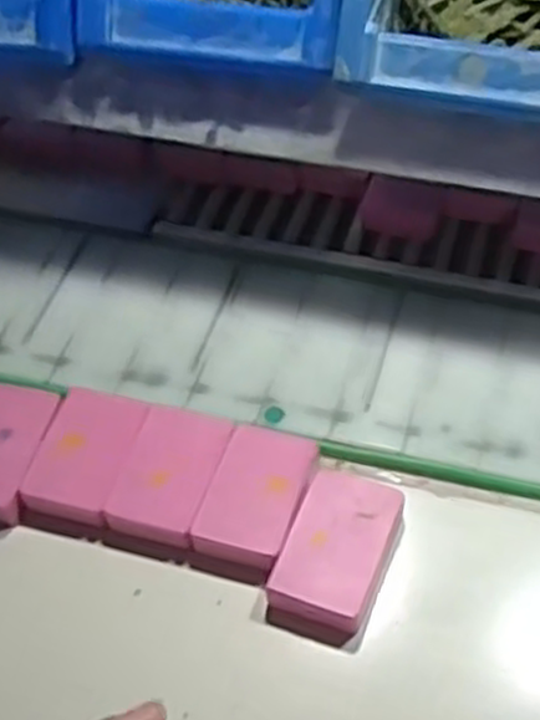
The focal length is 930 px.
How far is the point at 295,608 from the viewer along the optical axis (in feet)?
1.316

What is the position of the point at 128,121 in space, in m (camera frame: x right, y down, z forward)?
(-0.067, -0.114, 0.480)

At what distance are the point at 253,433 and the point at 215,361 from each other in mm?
60

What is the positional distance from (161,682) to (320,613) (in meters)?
0.076

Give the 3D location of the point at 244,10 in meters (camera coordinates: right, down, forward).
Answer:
(-0.010, -0.156, 0.447)

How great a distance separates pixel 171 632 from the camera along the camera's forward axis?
41.1 cm

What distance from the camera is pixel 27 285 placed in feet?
1.818

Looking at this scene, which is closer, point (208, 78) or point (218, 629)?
point (218, 629)

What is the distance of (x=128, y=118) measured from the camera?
1.575 ft

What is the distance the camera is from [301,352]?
50.4cm

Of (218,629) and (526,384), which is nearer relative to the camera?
(218,629)

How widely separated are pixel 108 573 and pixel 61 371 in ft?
0.412

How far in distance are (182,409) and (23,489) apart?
0.085 m

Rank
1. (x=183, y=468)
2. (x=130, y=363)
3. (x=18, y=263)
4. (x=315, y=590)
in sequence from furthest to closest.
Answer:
(x=18, y=263)
(x=130, y=363)
(x=183, y=468)
(x=315, y=590)

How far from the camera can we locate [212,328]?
0.518 meters

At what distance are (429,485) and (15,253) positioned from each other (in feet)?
0.938

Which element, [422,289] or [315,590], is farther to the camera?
[422,289]

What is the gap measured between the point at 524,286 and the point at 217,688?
0.960 feet

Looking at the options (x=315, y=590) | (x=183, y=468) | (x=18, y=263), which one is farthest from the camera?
(x=18, y=263)

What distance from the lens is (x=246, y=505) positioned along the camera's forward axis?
438 mm

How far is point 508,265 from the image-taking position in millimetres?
546

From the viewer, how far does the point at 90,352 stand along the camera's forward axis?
516mm

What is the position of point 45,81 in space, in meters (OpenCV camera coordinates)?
(-0.109, -0.134, 0.491)
